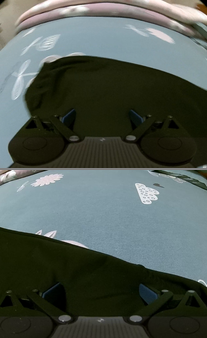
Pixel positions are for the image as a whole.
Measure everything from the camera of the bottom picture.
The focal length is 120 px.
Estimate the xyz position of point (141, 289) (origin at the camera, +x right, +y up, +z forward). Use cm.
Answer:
(4.1, -3.8, 12.0)

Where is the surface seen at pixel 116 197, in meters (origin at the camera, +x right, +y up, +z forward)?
(0.031, 0.138, 0.269)

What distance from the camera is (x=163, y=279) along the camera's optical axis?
0.430 feet

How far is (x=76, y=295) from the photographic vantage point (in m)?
0.131

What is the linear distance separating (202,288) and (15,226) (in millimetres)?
365

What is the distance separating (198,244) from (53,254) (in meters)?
0.263

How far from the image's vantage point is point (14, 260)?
161 millimetres

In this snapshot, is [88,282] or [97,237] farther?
[97,237]

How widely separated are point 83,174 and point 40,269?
41.3 centimetres

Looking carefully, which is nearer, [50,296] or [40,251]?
[50,296]

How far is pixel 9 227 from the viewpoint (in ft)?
0.721

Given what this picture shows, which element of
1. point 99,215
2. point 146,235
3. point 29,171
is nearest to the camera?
point 146,235

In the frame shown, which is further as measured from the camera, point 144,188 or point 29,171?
point 29,171

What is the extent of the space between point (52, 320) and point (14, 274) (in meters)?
0.145

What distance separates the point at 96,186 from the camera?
31.0 cm

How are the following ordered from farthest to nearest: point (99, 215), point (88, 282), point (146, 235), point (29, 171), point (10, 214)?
point (29, 171)
point (10, 214)
point (99, 215)
point (146, 235)
point (88, 282)

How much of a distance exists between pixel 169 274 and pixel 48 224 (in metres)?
0.222

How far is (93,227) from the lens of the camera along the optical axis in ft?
0.666

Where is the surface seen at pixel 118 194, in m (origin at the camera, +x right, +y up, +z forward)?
(0.039, 0.149, 0.276)

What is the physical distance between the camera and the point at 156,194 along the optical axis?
0.950ft

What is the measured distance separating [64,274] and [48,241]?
6.9 centimetres

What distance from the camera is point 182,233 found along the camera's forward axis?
199mm

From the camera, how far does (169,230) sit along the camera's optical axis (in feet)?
0.663
